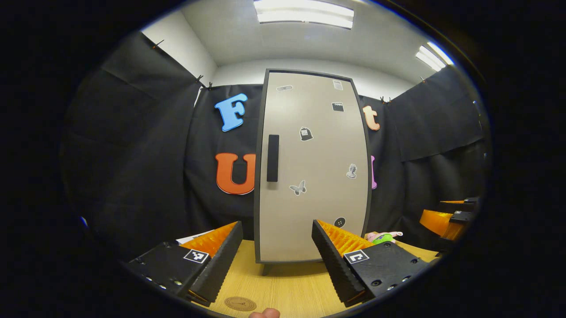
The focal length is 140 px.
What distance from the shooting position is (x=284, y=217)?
387 mm

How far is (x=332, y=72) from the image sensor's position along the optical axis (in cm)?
140.1

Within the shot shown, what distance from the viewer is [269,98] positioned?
1.493 ft

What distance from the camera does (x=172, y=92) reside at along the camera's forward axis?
65.2cm

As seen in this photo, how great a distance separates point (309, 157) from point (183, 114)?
3.073ft

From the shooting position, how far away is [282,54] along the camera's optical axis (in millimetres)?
1500

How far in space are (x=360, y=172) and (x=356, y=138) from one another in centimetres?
13.2

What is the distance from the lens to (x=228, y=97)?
101.4 centimetres

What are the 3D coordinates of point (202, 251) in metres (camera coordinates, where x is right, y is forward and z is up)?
(-0.061, 0.073, -0.080)

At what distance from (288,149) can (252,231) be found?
0.68 meters

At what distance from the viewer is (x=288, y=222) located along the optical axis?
385 mm

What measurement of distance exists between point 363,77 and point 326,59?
595mm

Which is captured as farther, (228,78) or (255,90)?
(228,78)

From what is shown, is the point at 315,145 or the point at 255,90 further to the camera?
the point at 255,90

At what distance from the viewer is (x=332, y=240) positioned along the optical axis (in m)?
0.10

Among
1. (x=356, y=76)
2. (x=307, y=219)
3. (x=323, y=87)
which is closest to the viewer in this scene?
(x=307, y=219)

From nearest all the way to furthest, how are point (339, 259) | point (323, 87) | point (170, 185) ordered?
point (339, 259)
point (323, 87)
point (170, 185)

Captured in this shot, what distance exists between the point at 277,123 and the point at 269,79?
234 millimetres

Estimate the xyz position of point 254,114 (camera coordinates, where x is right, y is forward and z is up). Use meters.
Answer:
(-0.204, 1.003, 0.393)

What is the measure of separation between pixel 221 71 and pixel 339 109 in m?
2.00

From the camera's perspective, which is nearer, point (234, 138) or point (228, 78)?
point (234, 138)

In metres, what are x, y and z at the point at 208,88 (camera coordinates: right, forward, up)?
(-0.669, 1.006, 0.745)

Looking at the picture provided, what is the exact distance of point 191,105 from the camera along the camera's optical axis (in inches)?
33.24
